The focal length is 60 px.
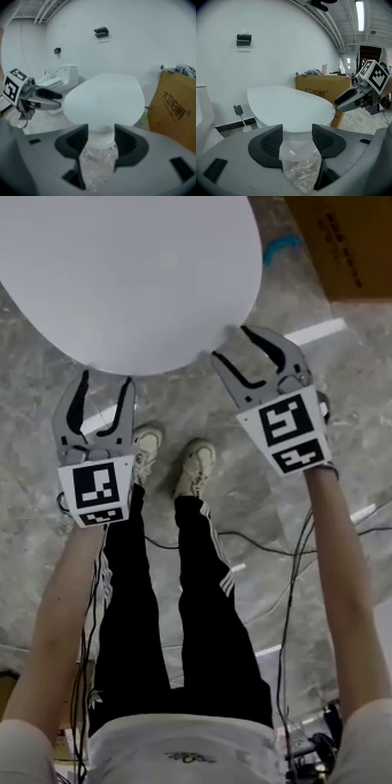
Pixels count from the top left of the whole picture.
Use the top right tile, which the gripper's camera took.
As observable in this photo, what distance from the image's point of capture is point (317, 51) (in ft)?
4.051

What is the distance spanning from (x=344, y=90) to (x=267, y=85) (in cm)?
92.2

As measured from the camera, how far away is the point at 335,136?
45 mm

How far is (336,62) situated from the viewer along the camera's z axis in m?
2.440

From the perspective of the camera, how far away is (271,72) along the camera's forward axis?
29.06 inches

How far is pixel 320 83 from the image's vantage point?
66.3 cm

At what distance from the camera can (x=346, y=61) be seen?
311.3cm

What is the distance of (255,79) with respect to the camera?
0.628 meters

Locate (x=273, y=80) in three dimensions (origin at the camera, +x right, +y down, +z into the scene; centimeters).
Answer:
(-28.8, -25.2, 78.5)

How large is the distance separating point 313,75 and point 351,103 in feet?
2.246

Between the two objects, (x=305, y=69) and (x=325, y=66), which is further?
(x=305, y=69)

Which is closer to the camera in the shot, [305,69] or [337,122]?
[337,122]

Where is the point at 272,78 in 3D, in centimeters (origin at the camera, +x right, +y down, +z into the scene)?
(-30.0, -27.5, 76.7)

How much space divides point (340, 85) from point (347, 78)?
0.325 ft

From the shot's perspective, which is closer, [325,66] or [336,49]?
[325,66]

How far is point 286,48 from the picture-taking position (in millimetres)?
742

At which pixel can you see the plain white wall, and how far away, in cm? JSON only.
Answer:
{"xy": [283, 46], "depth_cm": 70.7}

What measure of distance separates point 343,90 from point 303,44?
1.140 meters
